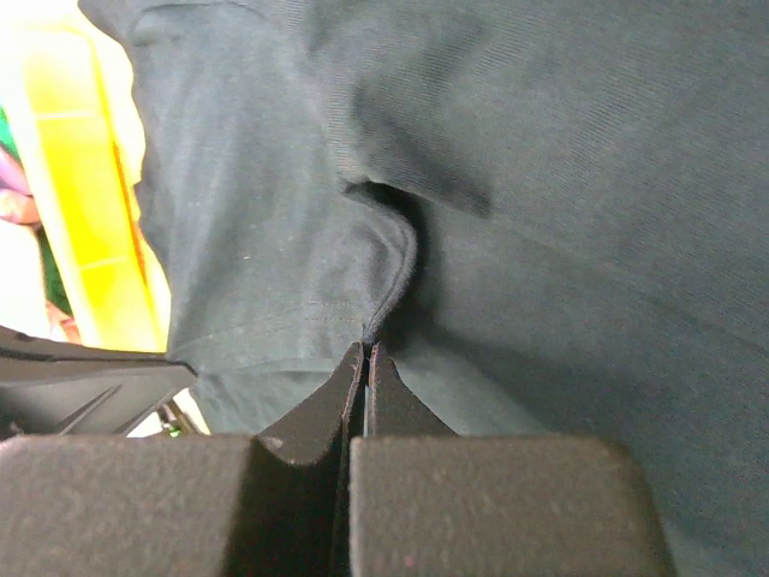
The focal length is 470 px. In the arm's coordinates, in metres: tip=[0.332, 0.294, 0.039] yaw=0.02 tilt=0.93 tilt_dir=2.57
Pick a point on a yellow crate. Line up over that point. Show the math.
Yellow crate: at (73, 119)
Spot straight below the gripper: (412, 333)
Offset right in the picture ≈ -0.329 m
Offset up in the picture ≈ 0.058 m
Picture right, in the arm's axes = (cos(yaw), sin(yaw)) = (cos(0.02), sin(0.02)) = (1.000, 0.020)
Picture up, in the arm's axes = (-sin(yaw), cos(yaw)) = (-0.020, 1.000)
Move = offset right × picture right + offset up × picture up = -0.329 × (1.000, 0.020) + 0.058 × (-0.020, 1.000) = (-0.330, 0.051) m
New position = tip + move = (0.332, 0.294) + (-0.330, 0.051) = (0.002, 0.345) m
Distance to move = √((-0.330)² + 0.051²) = 0.334 m
Lined up already (within 0.02 m)? 0.334 ≥ 0.02, so no
